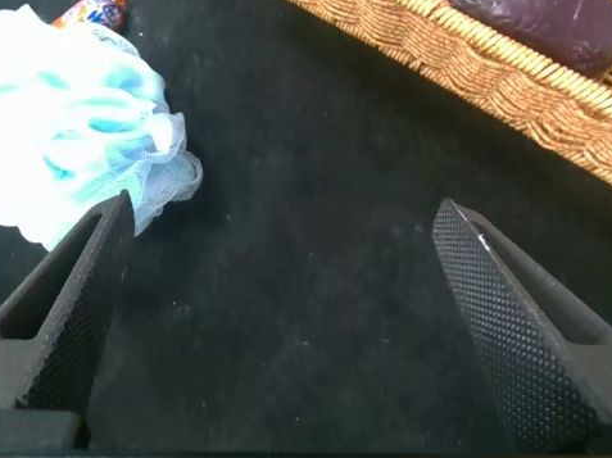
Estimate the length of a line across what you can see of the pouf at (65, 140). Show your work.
Real size ≈ 12.6 cm
Opposite edges: (20, 231), (119, 35)
Apparent size = √((119 − 20)² + (231 − 35)²) = 220 px
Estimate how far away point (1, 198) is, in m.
0.219
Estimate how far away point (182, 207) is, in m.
0.293
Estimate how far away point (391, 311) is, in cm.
25.1
